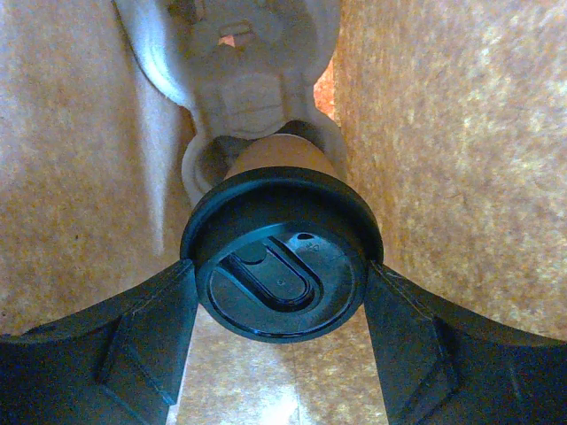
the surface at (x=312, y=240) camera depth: 108 millimeters
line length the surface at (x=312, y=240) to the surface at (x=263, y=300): 31 millimeters
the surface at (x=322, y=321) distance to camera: 128 millimeters
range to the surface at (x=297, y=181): 114 millimeters
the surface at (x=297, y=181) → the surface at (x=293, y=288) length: 37 millimeters
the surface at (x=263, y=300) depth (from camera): 122 millimeters
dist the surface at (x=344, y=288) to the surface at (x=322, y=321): 26 millimeters
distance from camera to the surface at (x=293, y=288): 120 millimeters
